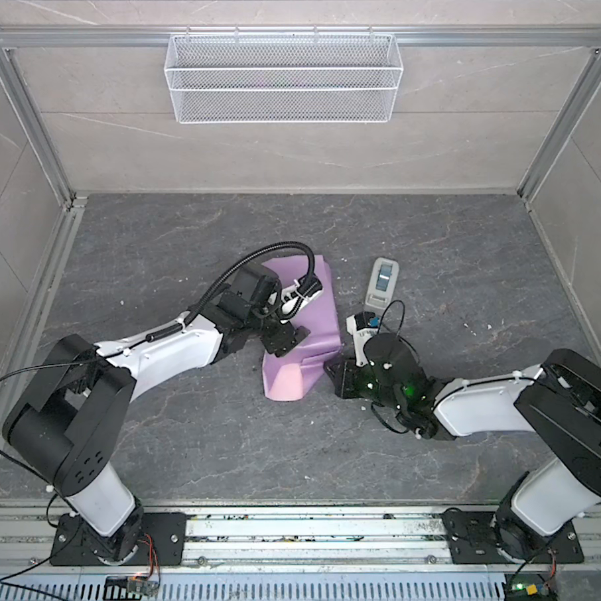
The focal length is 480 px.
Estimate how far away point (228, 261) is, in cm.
110.1
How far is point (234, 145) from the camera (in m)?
1.158
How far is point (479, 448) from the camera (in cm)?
84.2
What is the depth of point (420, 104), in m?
1.059
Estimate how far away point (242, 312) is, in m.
0.709
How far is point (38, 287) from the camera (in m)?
1.112
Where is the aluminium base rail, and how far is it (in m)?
(234, 554), 0.741 m
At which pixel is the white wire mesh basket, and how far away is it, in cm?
(357, 81), 90.3 cm
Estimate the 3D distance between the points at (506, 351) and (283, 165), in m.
0.641
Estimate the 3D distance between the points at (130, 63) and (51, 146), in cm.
31.2
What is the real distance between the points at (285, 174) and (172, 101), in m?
0.389
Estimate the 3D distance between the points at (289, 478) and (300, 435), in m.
0.073
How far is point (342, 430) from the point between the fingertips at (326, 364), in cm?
11.9
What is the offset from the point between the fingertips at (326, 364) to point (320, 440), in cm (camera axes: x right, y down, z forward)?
-1.6, 11.5, -6.7
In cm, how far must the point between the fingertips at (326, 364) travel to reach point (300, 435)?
13.6
